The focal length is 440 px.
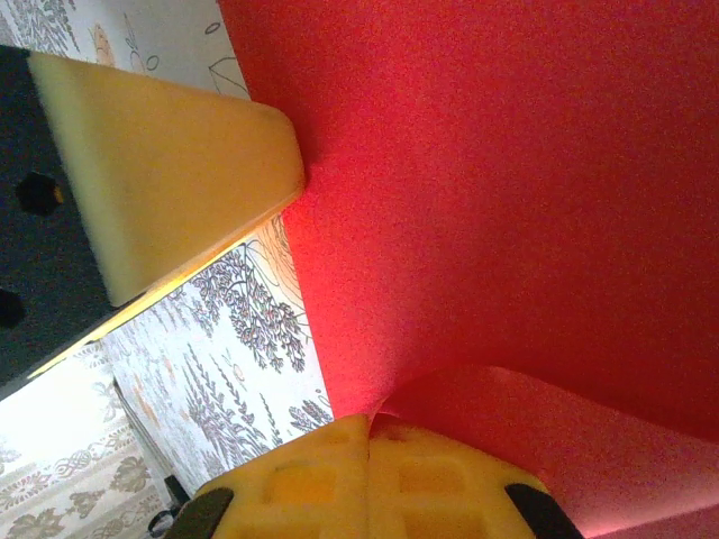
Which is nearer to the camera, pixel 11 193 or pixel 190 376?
pixel 11 193

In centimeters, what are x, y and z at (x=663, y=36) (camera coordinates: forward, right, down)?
(4.1, 2.8, -2.2)

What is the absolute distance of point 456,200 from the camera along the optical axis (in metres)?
0.064

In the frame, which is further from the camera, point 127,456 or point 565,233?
point 127,456

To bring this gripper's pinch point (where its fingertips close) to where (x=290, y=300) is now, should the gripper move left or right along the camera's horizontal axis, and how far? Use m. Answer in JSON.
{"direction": "left", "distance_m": 0.020}

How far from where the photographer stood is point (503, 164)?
0.185 ft

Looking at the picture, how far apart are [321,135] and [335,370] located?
5.6cm

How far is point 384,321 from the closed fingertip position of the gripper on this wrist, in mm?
27

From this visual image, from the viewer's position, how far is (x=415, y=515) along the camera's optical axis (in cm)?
5.7

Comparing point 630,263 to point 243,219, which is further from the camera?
point 243,219

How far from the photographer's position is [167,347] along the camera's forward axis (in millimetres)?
254

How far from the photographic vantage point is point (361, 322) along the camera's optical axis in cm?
9.2

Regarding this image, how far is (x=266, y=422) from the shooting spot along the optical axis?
0.167 metres

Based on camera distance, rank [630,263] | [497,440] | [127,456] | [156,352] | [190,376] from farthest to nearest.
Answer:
[127,456]
[156,352]
[190,376]
[497,440]
[630,263]

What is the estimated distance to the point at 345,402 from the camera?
0.110 meters

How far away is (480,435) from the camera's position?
0.072m

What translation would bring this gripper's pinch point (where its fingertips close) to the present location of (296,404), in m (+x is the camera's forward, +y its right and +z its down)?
(0.046, -0.022, 0.008)

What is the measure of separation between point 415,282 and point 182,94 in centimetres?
4.8

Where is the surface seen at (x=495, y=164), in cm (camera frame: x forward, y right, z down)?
(5.7, 1.7, -1.4)

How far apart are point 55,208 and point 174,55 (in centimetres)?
7.5

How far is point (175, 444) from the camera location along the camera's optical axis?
0.370 metres

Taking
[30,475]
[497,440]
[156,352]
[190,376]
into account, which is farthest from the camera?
[30,475]

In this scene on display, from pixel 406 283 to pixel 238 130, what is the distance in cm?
3.9

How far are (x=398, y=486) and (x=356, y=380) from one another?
0.130 feet

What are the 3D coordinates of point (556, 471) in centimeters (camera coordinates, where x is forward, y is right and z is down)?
(6.4, 2.8, 3.0)

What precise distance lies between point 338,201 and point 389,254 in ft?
0.050

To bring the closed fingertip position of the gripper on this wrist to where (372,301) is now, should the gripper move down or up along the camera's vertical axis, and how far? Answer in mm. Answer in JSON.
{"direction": "up", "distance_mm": 29}
